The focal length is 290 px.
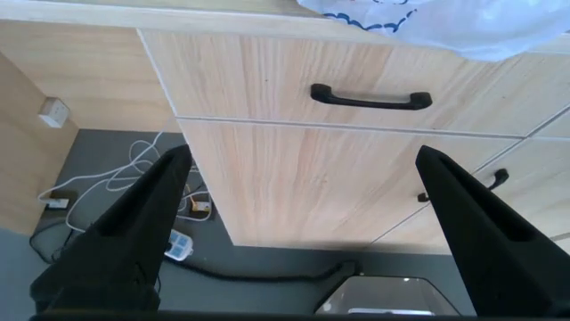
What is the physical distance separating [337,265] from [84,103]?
95.9 centimetres

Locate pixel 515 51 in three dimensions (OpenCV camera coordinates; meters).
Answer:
(0.156, -0.076, 0.197)

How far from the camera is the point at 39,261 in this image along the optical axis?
2.871 ft

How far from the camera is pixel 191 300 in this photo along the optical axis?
33.85 inches

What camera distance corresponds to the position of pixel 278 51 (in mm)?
251

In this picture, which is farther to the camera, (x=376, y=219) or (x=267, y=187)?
(x=376, y=219)

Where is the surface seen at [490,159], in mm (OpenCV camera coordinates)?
(278, -8, 396)

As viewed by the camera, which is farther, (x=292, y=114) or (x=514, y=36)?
(x=292, y=114)

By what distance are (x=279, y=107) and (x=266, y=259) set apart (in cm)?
70.2

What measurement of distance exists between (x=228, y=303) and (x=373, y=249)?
464mm

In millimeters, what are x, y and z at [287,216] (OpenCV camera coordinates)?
(7, 111, 637)

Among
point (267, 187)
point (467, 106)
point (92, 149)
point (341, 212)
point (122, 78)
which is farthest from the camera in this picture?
point (92, 149)

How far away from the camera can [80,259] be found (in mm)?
72

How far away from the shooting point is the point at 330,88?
0.29 m

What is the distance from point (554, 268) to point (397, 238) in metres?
0.76

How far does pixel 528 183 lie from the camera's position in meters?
0.46

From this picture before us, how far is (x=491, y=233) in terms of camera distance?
8.4 cm

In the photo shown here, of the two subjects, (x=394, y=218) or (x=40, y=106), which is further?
(x=40, y=106)

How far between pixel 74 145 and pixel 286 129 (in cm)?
99.8

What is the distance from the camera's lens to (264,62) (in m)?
0.26

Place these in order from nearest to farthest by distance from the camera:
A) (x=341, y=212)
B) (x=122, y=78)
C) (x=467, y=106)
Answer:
1. (x=467, y=106)
2. (x=341, y=212)
3. (x=122, y=78)

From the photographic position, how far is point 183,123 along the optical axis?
34.7 cm

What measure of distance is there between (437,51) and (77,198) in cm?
108.1
